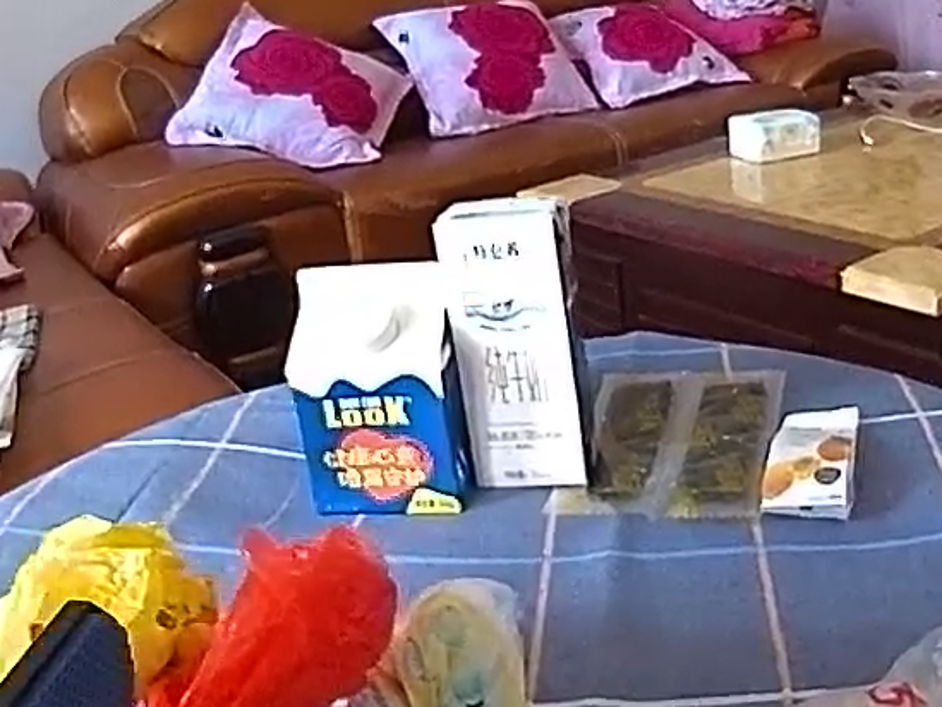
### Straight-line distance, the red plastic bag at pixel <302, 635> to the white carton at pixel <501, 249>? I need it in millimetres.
249 mm

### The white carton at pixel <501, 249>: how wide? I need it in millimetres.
54 mm

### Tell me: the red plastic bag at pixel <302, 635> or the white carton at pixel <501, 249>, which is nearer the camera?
the red plastic bag

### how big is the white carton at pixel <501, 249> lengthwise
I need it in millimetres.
133 mm

